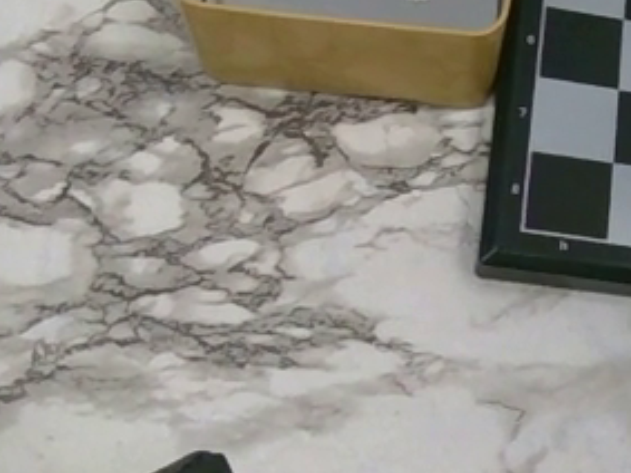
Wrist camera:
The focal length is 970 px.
The distance between the lens and the surface at (598, 99) is 36.8 centimetres.
Between the surface at (489, 431) and the surface at (317, 3), the one more in the foreground is the surface at (489, 431).
Along the camera's viewing axis, the surface at (389, 204) is 37.7 centimetres out.
The distance from the camera to the surface at (16, 458) is 35.3 centimetres.
The direct distance between the surface at (467, 355) and the surface at (317, 3) works out to 15.3 centimetres.
As the crow flies, the surface at (598, 99) to the surface at (16, 458) is 24.4 centimetres.
